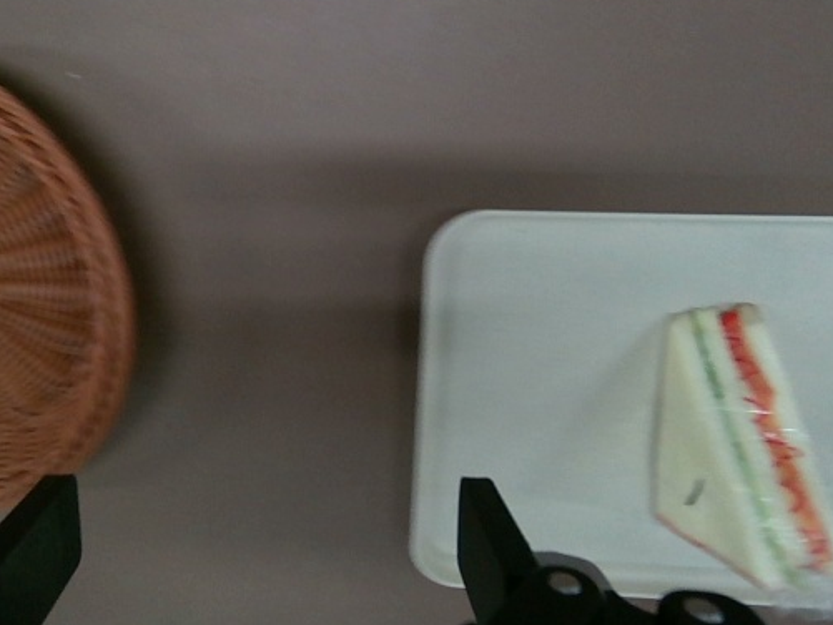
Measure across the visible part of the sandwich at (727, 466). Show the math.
Actual span ≈ 14.7 cm
Endpoints: (676, 315), (770, 590)
Span in pixels = sqrt((770 - 676)^2 + (590 - 315)^2) = 291 px
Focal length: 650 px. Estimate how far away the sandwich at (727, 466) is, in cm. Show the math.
Distance = focal length * actual span / span in pixels = 650 * 14.7 / 291 = 32.8 cm
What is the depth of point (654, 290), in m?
0.379
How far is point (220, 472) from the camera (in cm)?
44.5
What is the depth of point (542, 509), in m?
0.431
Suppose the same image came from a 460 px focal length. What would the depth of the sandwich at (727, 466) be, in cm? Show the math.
Distance = focal length * actual span / span in pixels = 460 * 14.7 / 291 = 23.2 cm
